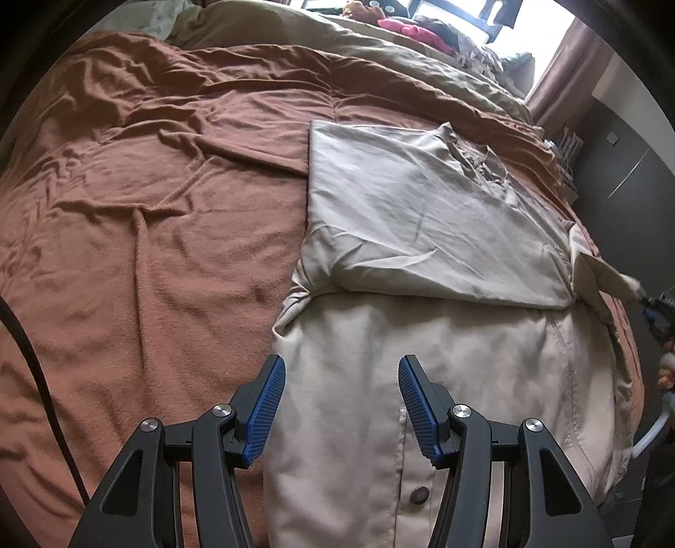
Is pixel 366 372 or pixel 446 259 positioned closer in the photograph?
pixel 366 372

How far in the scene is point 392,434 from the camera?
5.61 inches

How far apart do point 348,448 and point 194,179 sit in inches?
11.04

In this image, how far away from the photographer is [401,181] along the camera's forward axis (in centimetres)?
28.4

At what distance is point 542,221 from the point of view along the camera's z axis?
40.6 cm

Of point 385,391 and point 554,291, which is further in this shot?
point 554,291

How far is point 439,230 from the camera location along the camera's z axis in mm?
263

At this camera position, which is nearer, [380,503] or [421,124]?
[380,503]

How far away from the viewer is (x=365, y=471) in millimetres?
125

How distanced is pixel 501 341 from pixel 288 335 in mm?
193

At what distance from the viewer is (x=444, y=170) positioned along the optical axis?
333 millimetres

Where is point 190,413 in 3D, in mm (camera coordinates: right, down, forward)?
(-89, 72, 126)

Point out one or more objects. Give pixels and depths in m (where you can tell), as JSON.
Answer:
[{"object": "olive-tan duvet", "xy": [401, 55]}, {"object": "rust-brown blanket", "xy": [126, 252], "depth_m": 0.166}, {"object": "black cable", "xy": [38, 379]}, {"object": "beige jacket", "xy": [443, 337], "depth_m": 0.193}, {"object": "bright window", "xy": [527, 38]}]

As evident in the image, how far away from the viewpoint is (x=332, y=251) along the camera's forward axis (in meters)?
0.192

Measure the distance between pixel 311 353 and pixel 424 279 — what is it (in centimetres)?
10.9

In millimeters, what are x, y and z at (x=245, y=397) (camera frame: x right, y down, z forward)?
(-33, 37, 83)

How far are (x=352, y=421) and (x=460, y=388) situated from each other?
0.088 m

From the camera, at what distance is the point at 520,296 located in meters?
0.243
